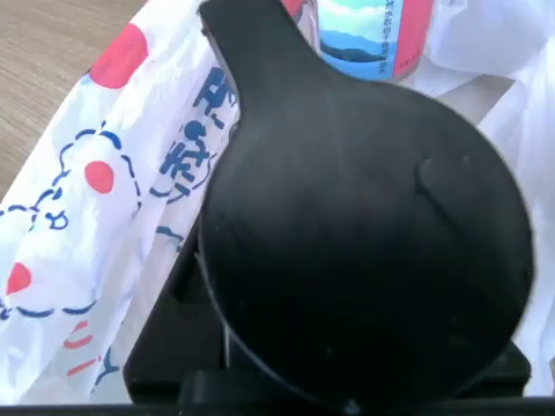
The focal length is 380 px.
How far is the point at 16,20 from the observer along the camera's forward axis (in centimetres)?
33.9

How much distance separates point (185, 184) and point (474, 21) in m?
0.18

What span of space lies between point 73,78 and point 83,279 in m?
0.24

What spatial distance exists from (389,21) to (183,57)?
85 millimetres

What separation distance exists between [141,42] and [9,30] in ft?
0.96

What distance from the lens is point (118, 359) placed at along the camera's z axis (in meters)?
0.18

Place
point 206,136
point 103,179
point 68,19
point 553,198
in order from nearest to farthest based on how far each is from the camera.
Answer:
1. point 103,179
2. point 553,198
3. point 206,136
4. point 68,19

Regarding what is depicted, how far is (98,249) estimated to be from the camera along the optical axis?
11.8cm

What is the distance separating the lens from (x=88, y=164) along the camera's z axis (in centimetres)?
11.8

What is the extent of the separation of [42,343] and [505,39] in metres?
0.24

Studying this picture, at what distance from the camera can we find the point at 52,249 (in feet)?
0.36

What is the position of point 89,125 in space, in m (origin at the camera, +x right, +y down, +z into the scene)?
(-0.063, -0.028, 0.124)

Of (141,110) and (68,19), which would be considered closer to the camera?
(141,110)

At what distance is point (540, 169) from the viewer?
156mm

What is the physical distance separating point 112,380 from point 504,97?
238 mm

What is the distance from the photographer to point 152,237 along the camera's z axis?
181 millimetres

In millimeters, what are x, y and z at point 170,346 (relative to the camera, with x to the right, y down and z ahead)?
(-21, 27, 73)

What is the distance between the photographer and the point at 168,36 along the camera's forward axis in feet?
0.45

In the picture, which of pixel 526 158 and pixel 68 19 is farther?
pixel 68 19

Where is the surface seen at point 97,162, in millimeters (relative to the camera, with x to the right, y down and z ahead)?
(-58, -15, 120)

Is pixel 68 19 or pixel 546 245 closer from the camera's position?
pixel 546 245

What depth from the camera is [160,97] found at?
129 millimetres

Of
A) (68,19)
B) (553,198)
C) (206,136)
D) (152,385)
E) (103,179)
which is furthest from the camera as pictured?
(68,19)
